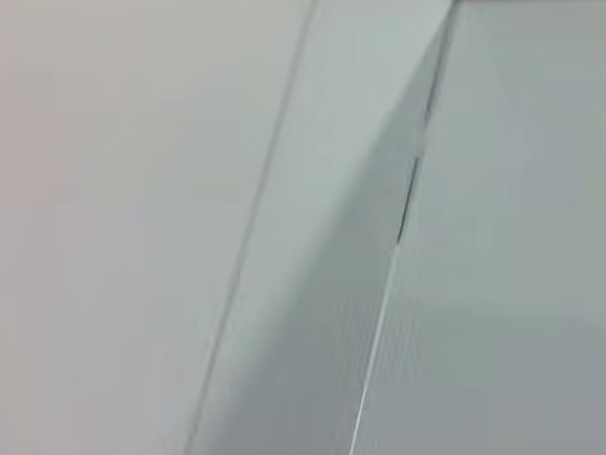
Input: Camera-to-point (118,164) range?
Output: 51 centimeters.
Input: Camera-to-point (457,91) range?
Output: 107 centimeters.
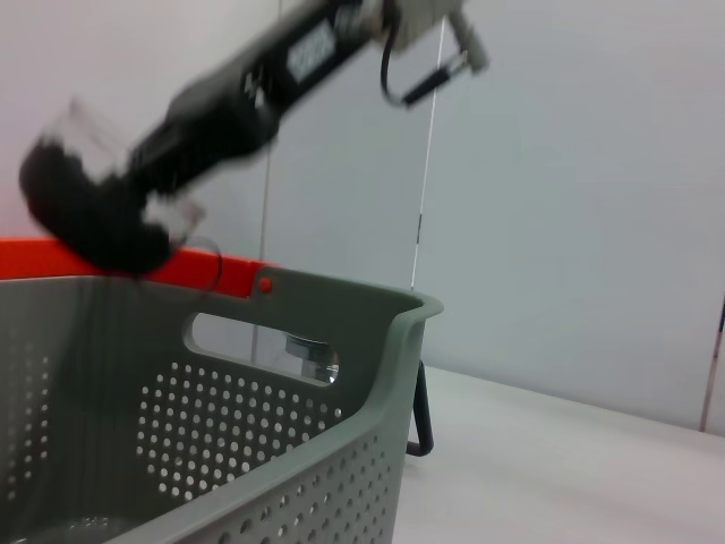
Input: Camera-to-point (468,308) range?
Output: 96 centimeters.
Input: Camera-to-point (287,507) range?
Output: 23 centimeters.
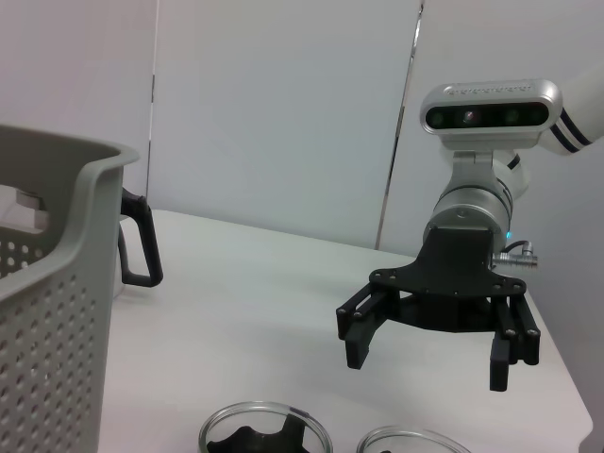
Input: Camera-to-point (319,367) range?
Output: 51 centimeters.
Input: Camera-to-point (352,143) range?
Output: 89 centimeters.
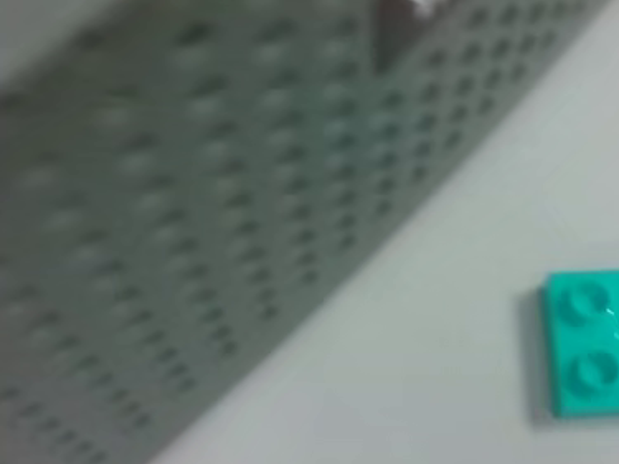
Input: Camera-to-point (91,448) range?
Output: 17 centimeters.
Input: Camera-to-point (154,152) range?
Output: 11 centimeters.
